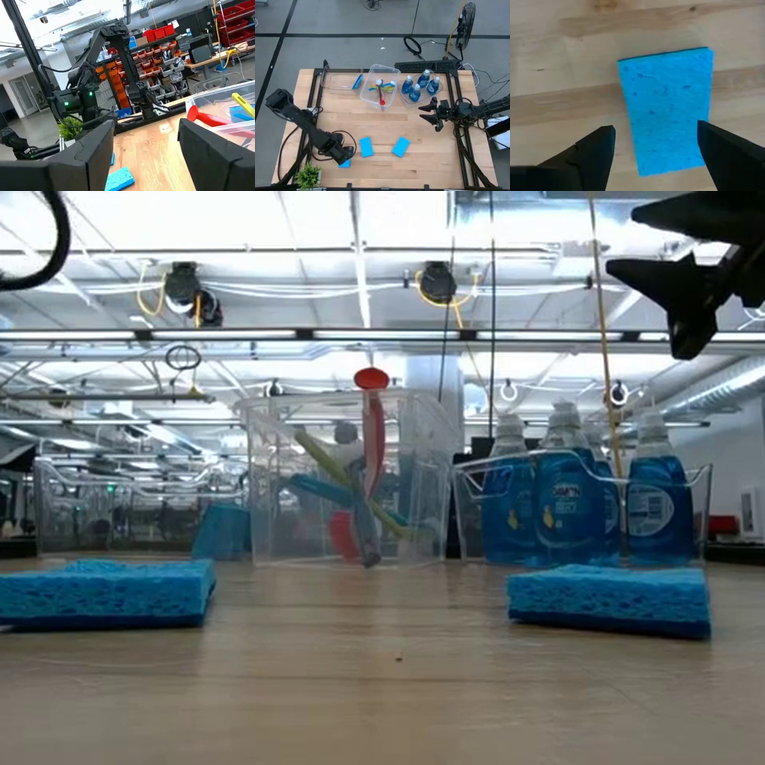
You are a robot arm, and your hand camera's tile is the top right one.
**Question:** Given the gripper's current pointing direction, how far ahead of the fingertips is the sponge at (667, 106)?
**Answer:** 0.018 metres.

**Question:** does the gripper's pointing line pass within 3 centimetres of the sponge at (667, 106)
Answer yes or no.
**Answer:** Yes.

